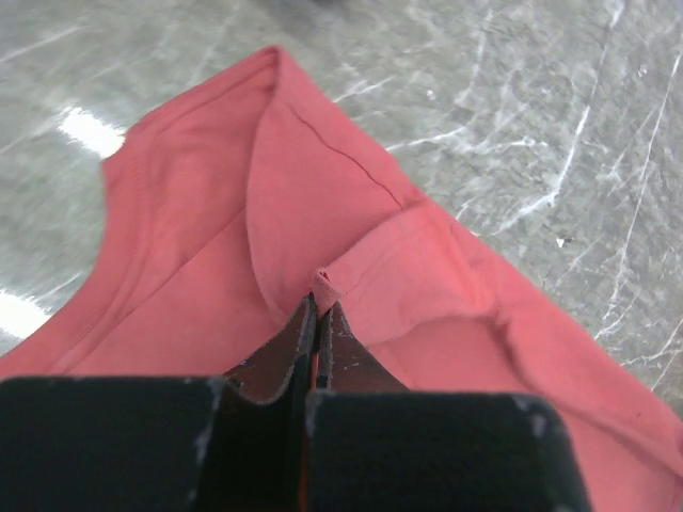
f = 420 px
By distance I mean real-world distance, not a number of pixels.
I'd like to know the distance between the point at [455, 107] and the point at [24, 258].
29.5 cm
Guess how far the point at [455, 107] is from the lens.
31.7 cm
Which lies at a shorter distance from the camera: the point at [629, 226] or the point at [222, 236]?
the point at [222, 236]
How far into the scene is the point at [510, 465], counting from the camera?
3.0 cm
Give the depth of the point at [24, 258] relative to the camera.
21.2 cm
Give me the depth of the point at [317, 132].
25.9 cm
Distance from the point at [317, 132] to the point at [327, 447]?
24.6 cm
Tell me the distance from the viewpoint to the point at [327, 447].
3.1 cm
